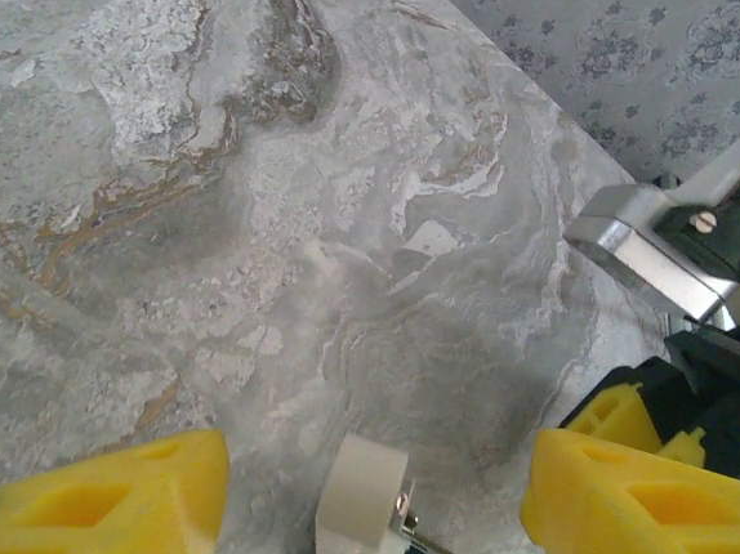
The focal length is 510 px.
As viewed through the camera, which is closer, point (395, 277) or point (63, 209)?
point (63, 209)

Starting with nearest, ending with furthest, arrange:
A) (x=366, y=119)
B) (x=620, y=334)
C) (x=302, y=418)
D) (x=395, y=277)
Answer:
1. (x=302, y=418)
2. (x=395, y=277)
3. (x=366, y=119)
4. (x=620, y=334)

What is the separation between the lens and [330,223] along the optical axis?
22.6cm

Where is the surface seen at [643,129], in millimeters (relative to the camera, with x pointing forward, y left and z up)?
(475, -261, 141)

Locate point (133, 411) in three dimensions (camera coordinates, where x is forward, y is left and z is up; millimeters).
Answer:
(152, 71, -40)

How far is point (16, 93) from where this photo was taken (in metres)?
0.171

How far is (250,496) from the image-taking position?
0.161 metres

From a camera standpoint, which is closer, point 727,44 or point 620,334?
point 620,334

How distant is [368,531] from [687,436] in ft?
0.317

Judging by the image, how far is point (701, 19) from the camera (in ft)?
1.294

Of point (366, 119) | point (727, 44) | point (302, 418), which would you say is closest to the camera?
point (302, 418)

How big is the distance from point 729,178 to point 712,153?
42.8cm

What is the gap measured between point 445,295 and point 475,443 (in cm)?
7.0

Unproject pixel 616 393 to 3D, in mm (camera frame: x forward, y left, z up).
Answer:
(185, -91, -43)

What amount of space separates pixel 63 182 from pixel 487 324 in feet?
0.633

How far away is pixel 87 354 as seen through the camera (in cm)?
15.1

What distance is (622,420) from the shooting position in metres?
0.175

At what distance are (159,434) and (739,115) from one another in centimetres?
52.1

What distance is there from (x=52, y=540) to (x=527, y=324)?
0.813ft

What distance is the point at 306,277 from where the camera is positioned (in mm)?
207

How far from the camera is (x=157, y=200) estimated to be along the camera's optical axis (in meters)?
0.184

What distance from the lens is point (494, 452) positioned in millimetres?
223

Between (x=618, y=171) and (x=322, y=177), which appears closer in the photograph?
(x=322, y=177)
